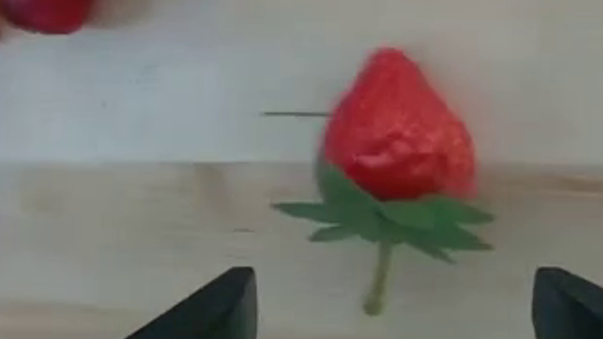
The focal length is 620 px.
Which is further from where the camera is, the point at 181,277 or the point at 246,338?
the point at 181,277

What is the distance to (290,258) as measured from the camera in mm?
155

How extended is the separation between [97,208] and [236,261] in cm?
4.3

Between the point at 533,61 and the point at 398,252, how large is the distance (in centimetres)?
5.2

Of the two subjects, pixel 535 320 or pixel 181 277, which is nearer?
pixel 535 320

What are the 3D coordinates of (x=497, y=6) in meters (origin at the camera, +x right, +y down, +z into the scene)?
(0.039, -0.032, 0.121)

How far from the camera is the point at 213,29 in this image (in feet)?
0.482

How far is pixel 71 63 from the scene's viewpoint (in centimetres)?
16.6

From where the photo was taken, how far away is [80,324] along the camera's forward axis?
0.623 feet

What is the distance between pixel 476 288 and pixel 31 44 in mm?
129

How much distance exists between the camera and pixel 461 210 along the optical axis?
130 millimetres

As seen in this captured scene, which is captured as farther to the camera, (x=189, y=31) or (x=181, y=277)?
(x=181, y=277)

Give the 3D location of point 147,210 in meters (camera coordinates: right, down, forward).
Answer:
(-0.040, 0.011, 0.168)

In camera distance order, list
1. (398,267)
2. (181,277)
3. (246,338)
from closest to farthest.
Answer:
(246,338)
(398,267)
(181,277)

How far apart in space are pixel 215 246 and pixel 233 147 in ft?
0.090

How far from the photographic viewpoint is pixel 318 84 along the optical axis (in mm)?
140

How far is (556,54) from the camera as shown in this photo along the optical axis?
11.8cm

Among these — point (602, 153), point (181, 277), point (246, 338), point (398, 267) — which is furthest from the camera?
point (181, 277)

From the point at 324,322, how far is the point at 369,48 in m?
0.069

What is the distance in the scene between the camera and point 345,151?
128 mm

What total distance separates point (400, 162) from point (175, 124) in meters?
0.062

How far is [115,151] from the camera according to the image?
0.550ft

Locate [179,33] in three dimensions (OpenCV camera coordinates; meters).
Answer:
(-0.029, -0.032, 0.151)
